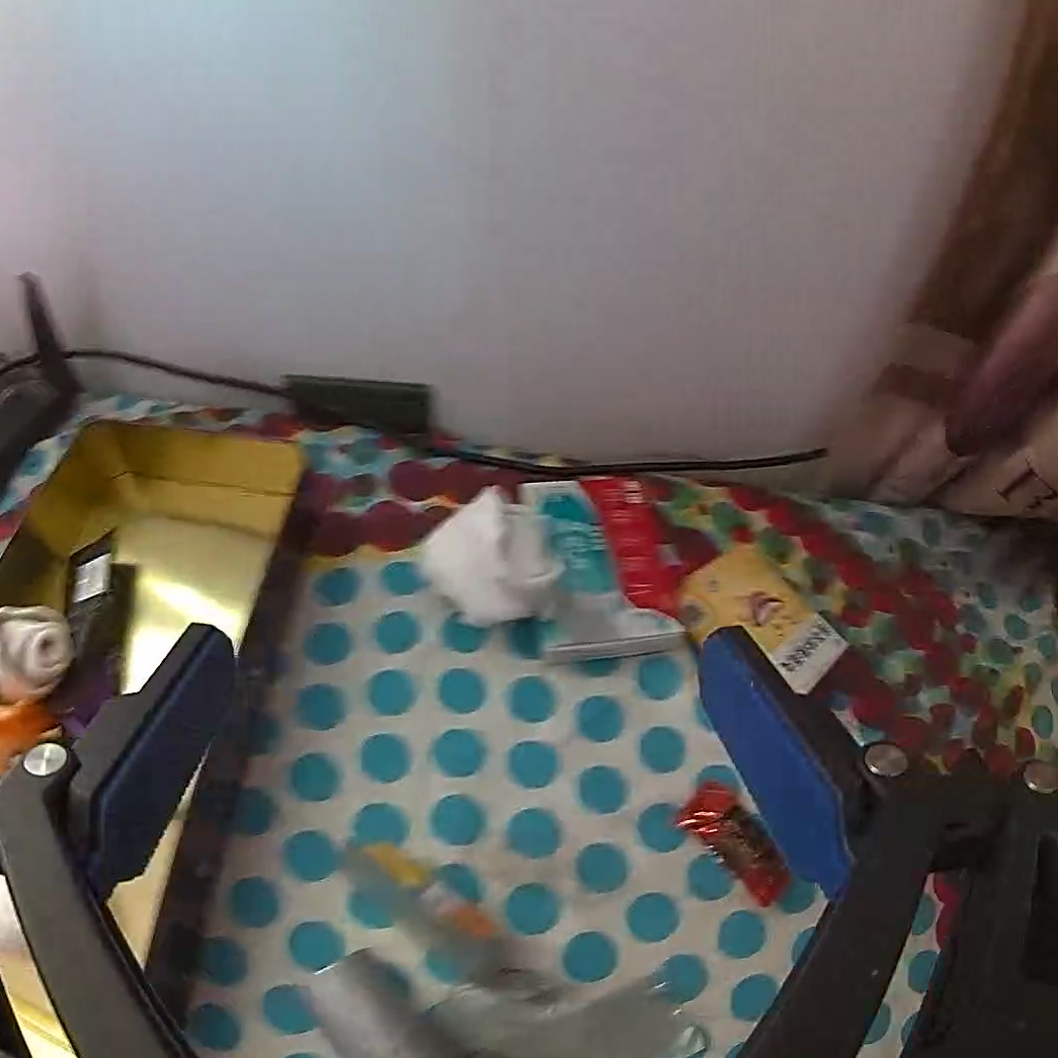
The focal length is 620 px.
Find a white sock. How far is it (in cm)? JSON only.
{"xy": [491, 567], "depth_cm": 29.5}
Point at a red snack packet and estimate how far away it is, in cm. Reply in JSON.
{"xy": [734, 840], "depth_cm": 22.5}
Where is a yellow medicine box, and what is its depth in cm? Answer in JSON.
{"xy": [764, 613], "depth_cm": 28.4}
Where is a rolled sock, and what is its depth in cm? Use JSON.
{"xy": [25, 648], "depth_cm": 23.2}
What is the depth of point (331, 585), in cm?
33.9
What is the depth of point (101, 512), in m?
0.354
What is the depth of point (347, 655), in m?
0.310
